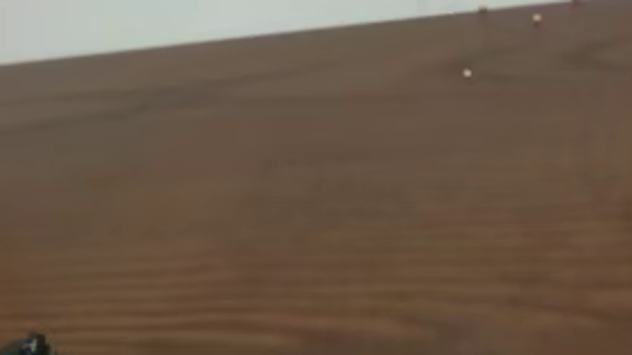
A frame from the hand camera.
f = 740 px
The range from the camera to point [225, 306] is 35.9 cm.
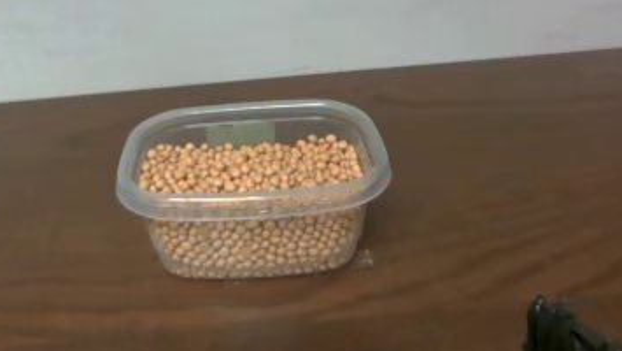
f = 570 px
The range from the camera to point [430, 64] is 64.5 cm.
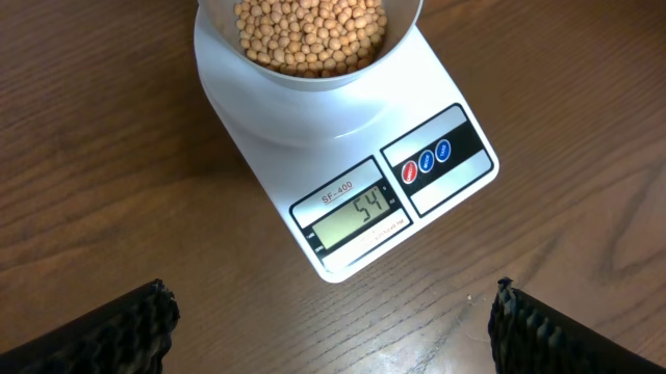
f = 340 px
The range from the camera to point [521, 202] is 25.5 cm.
